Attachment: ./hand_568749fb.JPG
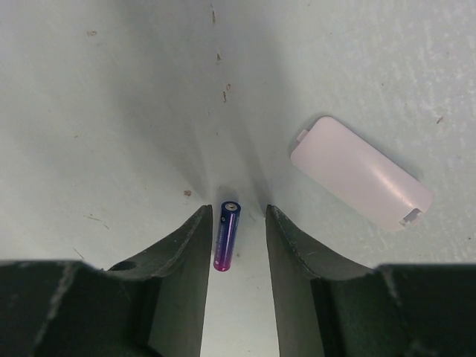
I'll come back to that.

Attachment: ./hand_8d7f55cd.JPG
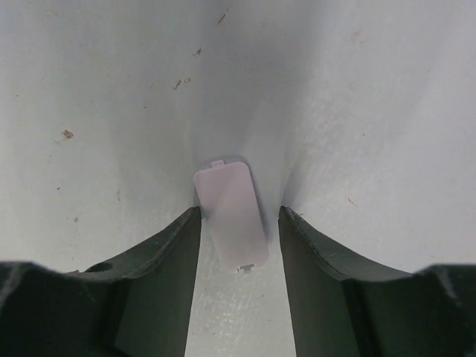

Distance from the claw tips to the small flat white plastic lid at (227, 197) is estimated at 10 mm.
